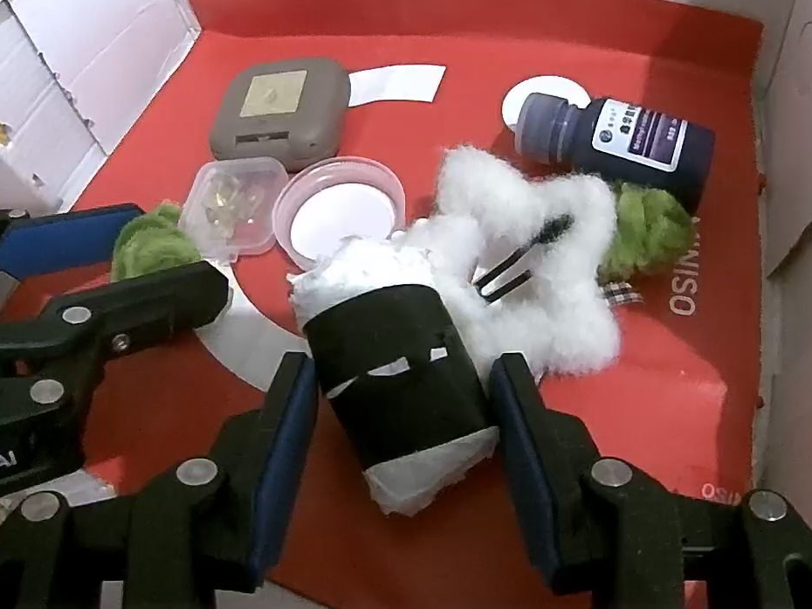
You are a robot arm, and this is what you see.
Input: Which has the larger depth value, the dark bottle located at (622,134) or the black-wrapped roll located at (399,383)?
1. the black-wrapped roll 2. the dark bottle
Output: 2
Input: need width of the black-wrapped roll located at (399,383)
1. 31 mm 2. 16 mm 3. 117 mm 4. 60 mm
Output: 1
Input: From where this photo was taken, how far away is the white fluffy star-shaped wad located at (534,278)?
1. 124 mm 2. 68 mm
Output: 1
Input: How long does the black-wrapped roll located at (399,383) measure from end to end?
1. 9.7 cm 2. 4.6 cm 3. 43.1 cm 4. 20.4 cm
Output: 2
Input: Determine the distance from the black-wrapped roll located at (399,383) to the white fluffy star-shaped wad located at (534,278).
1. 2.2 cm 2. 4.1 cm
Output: 2
